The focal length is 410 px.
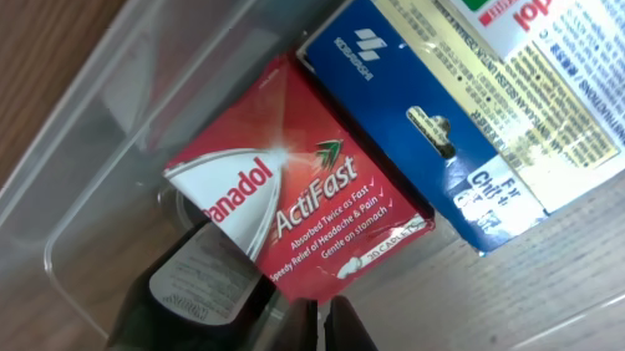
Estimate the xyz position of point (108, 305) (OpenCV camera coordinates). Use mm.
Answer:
(-126, 80, 249)

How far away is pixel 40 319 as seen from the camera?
0.881ft

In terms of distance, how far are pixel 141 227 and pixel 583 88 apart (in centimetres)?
21.0

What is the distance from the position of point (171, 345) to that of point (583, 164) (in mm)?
148

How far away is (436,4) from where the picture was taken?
122mm

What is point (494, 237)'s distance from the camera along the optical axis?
144mm

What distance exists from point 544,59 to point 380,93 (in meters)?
0.050

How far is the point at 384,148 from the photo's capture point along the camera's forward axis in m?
0.141

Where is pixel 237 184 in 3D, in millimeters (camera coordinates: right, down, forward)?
(-28, 3, 150)

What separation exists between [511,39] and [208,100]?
0.424 feet

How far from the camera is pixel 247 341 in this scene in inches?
6.16

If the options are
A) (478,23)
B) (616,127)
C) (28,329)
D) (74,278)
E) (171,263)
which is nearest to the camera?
(478,23)

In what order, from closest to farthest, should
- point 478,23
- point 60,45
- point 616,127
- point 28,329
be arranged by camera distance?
1. point 478,23
2. point 616,127
3. point 60,45
4. point 28,329

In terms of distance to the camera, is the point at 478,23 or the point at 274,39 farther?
the point at 274,39

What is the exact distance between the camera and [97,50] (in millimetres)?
193

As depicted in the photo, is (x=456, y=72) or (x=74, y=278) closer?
(x=456, y=72)

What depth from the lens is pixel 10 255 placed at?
4.91 inches

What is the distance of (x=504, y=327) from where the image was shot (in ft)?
0.623

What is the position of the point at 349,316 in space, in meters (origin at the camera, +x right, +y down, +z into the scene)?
(0.007, 0.028, 0.081)

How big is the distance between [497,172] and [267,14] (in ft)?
0.360

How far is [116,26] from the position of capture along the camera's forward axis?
0.186 m

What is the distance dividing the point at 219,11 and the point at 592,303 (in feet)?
0.674

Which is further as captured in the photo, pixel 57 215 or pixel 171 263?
pixel 171 263
